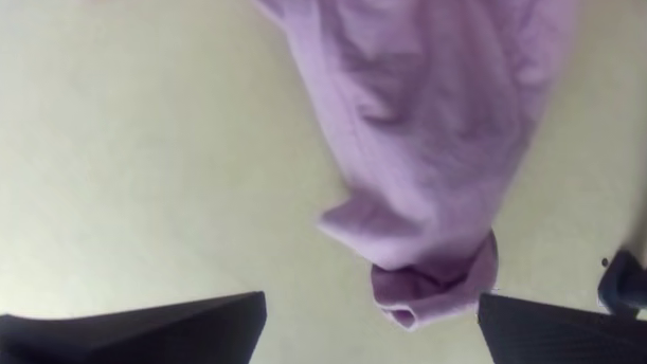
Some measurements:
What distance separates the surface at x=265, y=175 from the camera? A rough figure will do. About 0.22 metres.
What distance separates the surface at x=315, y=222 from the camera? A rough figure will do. About 0.22 metres.
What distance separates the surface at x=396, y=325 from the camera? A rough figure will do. About 0.21 metres.
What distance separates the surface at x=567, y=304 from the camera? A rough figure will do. About 0.21 metres.
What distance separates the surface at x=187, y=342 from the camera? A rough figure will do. About 0.07 metres.
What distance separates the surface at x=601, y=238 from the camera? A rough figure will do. About 0.21 metres.
